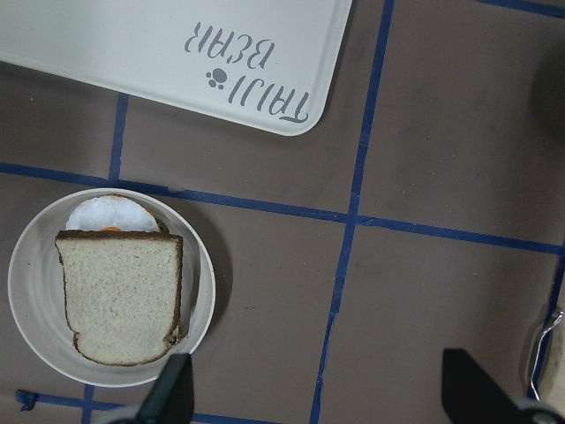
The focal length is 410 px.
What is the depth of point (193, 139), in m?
0.415
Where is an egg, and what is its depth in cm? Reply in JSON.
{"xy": [110, 212], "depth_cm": 39.7}
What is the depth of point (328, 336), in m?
0.442
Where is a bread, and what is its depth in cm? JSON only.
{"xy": [122, 276], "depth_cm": 38.5}
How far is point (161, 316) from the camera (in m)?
0.401
